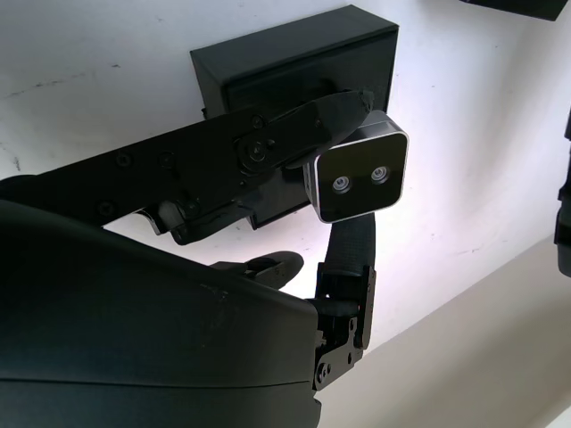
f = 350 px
**Question:** At which pixel can you see any box, and how far away, in cm?
**Answer:** (294, 62), 14.2 centimeters

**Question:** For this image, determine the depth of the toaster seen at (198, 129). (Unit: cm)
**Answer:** no toaster in this image

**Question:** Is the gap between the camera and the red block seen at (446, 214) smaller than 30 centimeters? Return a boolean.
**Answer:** not in view

